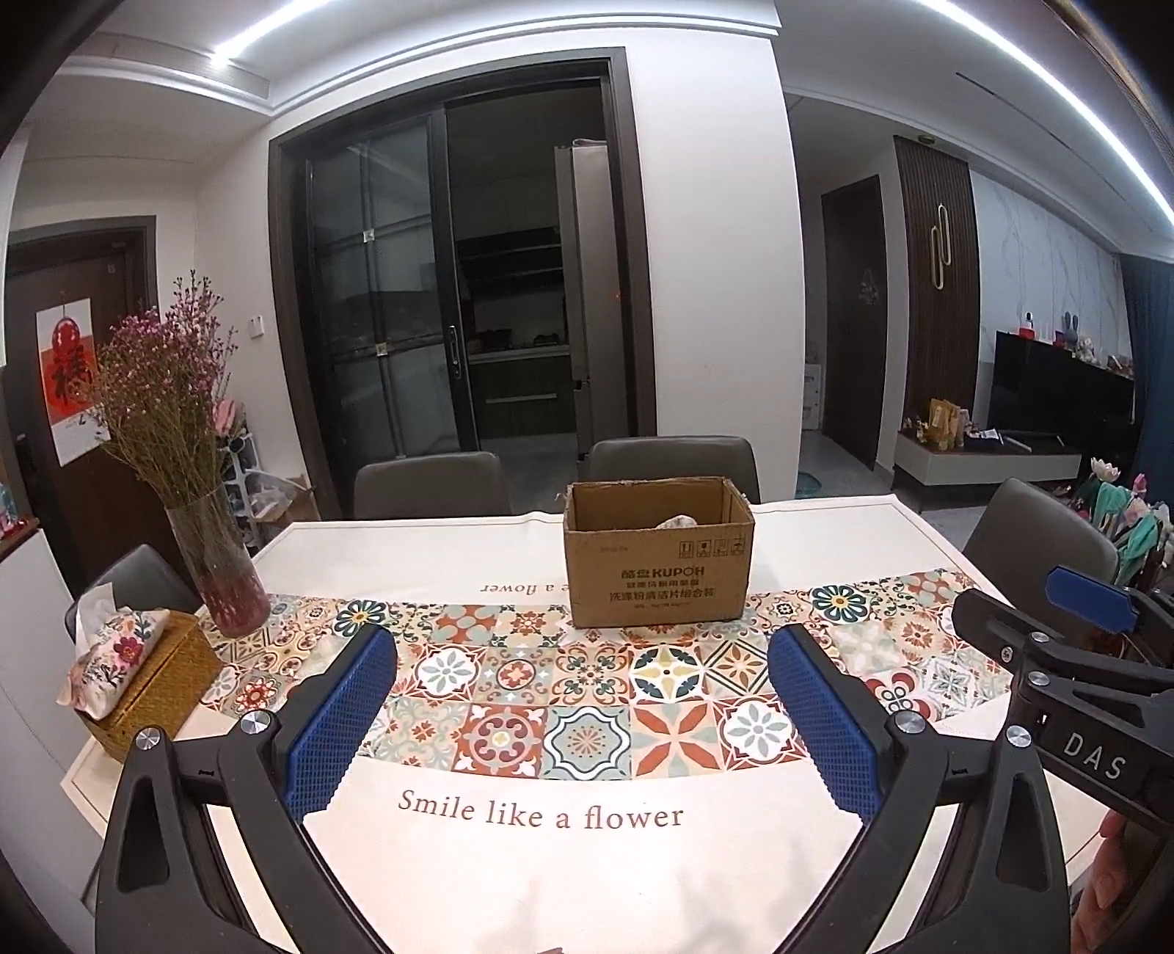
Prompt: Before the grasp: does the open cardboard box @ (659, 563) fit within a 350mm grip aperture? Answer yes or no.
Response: yes

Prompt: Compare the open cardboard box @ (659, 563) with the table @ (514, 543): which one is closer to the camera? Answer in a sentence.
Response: In this photo, of the open cardboard box @ (659, 563) and the table @ (514, 543), the one closer to the camera is the open cardboard box.

